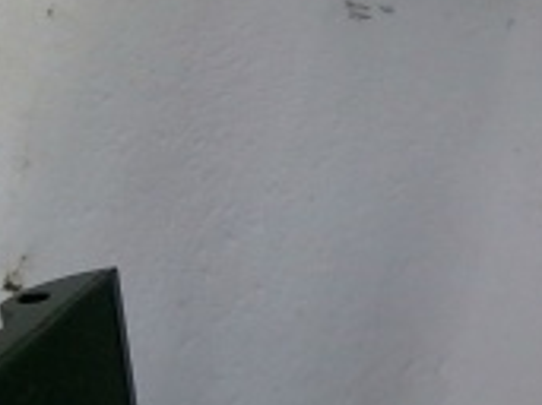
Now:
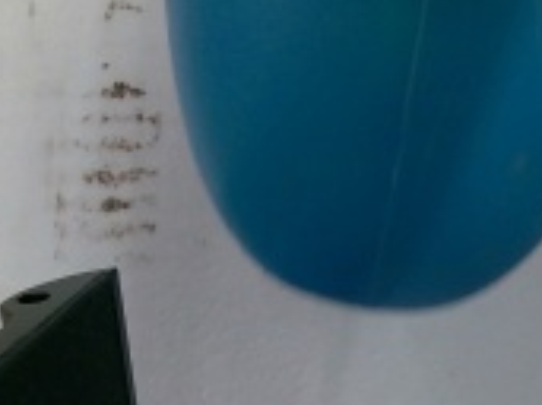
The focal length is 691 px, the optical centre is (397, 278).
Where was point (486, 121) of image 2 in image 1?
moved
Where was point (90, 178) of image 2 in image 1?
out of view
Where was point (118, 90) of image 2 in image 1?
out of view
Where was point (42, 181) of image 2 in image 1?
out of view
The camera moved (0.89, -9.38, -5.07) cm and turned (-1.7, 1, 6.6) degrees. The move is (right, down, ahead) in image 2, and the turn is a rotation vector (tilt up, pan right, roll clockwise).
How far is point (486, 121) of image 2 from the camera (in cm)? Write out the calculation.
In image 1: it moved, so can't triangulate
Estimated depth ≈ 12.6 cm
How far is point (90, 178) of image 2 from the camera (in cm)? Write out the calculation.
In image 1: out of view, so can't triangulate
Estimated depth ≈ 27.0 cm
